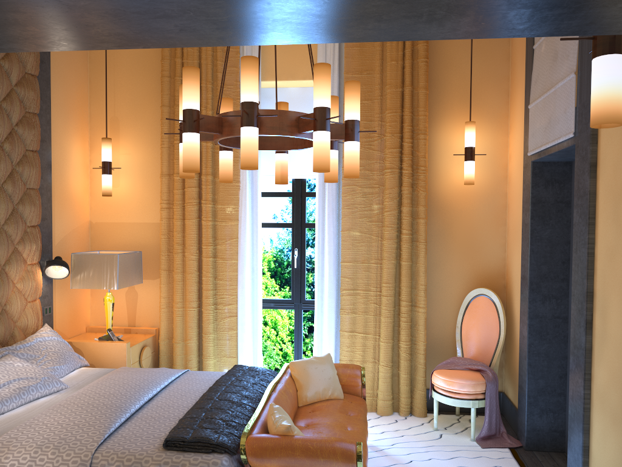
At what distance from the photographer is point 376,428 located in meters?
4.43

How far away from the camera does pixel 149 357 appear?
488 centimetres

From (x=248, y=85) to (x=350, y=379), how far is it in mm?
2409

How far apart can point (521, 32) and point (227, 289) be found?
4.04 m

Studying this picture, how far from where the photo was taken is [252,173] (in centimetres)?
493

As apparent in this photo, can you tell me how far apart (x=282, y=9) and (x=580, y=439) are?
292 cm

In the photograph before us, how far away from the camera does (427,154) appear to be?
4.84m

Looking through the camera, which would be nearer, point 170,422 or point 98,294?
point 170,422

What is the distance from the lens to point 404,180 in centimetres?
466

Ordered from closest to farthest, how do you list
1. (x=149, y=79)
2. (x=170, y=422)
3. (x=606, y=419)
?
(x=606, y=419) < (x=170, y=422) < (x=149, y=79)

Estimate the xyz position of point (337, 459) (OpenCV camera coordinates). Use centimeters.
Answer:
(13, 105, 263)

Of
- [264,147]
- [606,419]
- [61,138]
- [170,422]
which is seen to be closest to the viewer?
[606,419]

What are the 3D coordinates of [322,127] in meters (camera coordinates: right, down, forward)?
(0.06, -0.58, 2.67)

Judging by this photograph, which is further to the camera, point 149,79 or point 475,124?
point 149,79

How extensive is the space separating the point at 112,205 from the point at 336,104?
2813 mm

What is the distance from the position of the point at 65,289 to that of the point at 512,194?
4011mm

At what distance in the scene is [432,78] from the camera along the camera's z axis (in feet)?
15.8

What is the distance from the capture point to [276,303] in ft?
17.4

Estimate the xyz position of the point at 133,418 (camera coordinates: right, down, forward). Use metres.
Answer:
(-1.03, 1.01, 3.14)

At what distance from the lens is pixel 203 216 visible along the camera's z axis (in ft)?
16.0

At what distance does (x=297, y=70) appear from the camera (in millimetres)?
4934

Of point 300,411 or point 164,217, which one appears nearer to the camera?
point 300,411

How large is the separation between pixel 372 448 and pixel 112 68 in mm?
4124
